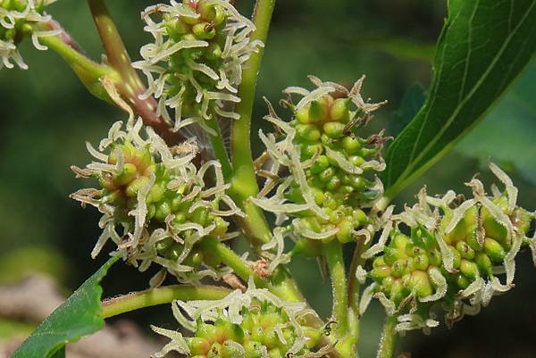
[request] At what distance from the camera does the hairy flower part seen at (321, 165) appear (cm)? Reply in plain English.
[reply] Somewhere near 9.1 cm.
[request] What depth does the camera see point (236, 55) at (cm)? Reply in plain English.
[reply] 9.1 cm.
[request] What is the true 3D distance from point (416, 133) to the hairy flower part seen at (321, 165) (cm)? Reply in plain English.
[reply] About 1.3 cm apart.
[request] Depth to the green stem seen at (160, 297), please. I need it in cm. Reply in plain English.
[reply] It's 9.1 cm away.
[request] Tell me the distance from the camera to point (416, 133). I need it in cm. Reply in plain English.
[reply] I'd say 10.1 cm.
